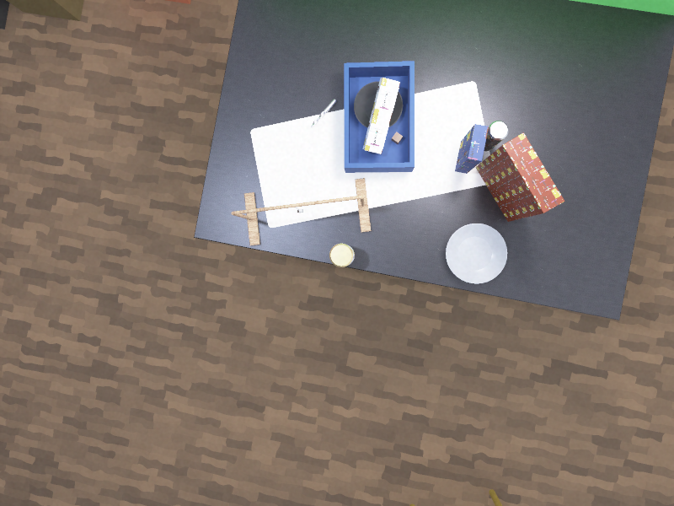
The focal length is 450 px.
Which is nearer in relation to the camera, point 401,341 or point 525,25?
point 525,25

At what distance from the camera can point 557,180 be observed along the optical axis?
130.6cm

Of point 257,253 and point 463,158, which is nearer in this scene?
point 463,158

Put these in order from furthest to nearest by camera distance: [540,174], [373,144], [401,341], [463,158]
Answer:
[401,341] > [373,144] > [463,158] > [540,174]

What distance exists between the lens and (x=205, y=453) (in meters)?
2.20

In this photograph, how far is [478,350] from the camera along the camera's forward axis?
6.908ft

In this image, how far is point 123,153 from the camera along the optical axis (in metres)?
2.23

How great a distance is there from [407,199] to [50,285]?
75.83 inches

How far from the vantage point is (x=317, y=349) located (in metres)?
2.16

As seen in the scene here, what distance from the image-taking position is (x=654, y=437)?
2.05m

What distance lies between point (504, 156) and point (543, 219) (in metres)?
0.33

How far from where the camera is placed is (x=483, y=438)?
2103 millimetres

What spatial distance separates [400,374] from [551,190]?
1.32 m

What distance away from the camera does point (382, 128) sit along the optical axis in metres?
1.28

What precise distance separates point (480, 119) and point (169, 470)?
83.78 inches

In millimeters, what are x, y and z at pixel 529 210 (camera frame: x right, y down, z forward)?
(481, -106, 1115)

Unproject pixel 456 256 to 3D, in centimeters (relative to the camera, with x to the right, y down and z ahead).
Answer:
(35.3, 1.1, 132.0)
